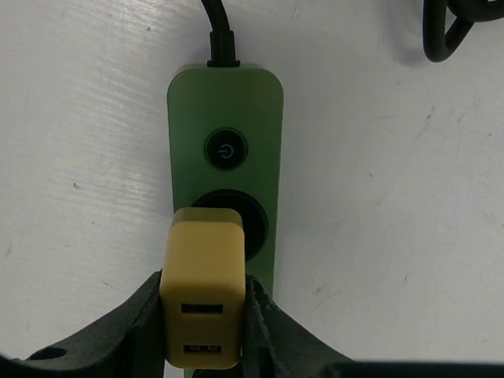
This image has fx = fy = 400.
Looking at the picture, what's the actual width of the yellow plug? Reply in plain English.
My estimate is 2.6 centimeters.
In this picture, how far from the camera is the green power strip? Reply in plain English.
Somewhere near 15.5 centimeters.
Before I go further, how long is the yellow plug? Reply in plain English.
Roughly 5.7 centimeters at its longest.
